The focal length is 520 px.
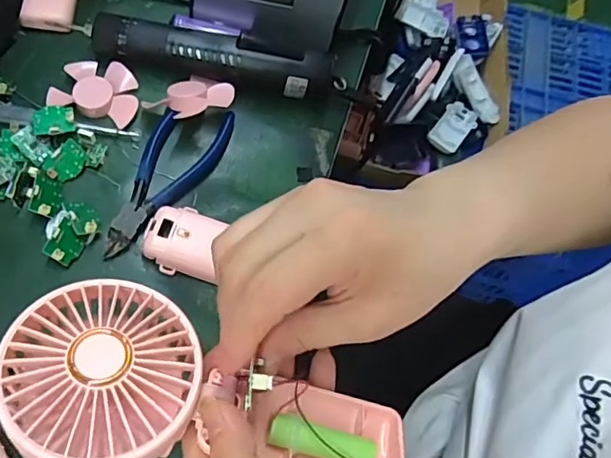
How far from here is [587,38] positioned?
105.5 centimetres

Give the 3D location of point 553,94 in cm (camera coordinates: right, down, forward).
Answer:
(40.6, -23.1, 98.8)

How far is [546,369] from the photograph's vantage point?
0.27m

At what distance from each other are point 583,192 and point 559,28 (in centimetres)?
82.8

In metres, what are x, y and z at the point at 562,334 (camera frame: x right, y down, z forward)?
(0.115, 0.049, 0.273)

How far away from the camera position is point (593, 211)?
13.57 inches

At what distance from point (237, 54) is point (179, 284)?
0.19 metres

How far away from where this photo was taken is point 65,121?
365 mm

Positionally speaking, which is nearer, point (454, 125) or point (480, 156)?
point (480, 156)

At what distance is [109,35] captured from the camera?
1.300 feet

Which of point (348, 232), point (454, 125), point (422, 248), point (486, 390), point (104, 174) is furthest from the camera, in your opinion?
point (454, 125)

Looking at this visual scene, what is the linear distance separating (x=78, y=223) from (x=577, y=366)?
0.29 m

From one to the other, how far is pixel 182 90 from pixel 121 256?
0.457 feet

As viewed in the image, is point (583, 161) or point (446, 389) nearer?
point (583, 161)

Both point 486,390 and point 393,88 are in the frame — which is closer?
point 486,390

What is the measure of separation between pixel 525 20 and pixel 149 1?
2.588 feet

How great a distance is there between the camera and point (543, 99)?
0.98 meters

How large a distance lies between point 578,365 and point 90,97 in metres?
0.35

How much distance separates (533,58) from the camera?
100.7 centimetres

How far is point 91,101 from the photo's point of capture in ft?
1.26

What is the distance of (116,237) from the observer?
352 mm

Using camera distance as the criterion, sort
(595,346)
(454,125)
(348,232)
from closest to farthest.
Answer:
1. (348,232)
2. (595,346)
3. (454,125)

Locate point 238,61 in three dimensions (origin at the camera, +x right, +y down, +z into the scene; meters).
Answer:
(-0.057, -0.135, 0.414)
